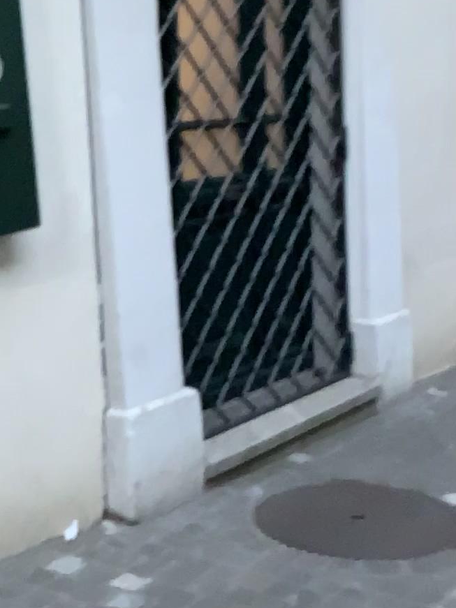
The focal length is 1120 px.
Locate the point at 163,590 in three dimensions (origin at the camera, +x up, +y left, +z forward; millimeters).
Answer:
(-796, 179, 3152)

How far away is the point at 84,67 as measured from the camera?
3.45 metres

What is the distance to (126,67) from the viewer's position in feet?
11.7

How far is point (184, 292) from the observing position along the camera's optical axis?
163 inches

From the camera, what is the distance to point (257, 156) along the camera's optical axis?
4.60 m

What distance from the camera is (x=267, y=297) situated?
15.1ft

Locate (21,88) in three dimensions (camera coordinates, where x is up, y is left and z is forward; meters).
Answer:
(0.61, 0.58, 3.19)

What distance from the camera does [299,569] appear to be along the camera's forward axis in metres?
3.32

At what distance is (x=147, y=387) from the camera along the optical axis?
372 centimetres

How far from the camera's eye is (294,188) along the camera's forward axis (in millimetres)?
4707

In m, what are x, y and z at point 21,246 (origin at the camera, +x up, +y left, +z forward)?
(0.17, 0.60, 3.30)

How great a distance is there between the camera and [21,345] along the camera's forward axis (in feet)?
11.0
